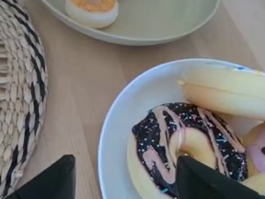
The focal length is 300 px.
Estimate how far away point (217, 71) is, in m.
0.20
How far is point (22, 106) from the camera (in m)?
0.23
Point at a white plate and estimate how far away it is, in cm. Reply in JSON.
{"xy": [117, 118], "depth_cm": 21.6}
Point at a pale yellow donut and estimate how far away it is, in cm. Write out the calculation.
Position in the image: (245, 91)
Edge pixels: (238, 115), (247, 71)
Apparent size = sqrt((247 - 238)**2 + (115 - 71)**2) = 45 px
Real size ~ 2.8 cm
Depth = focal length * real size / apparent size = 300 * 2.8 / 45 = 18.7 cm
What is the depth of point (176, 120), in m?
0.21
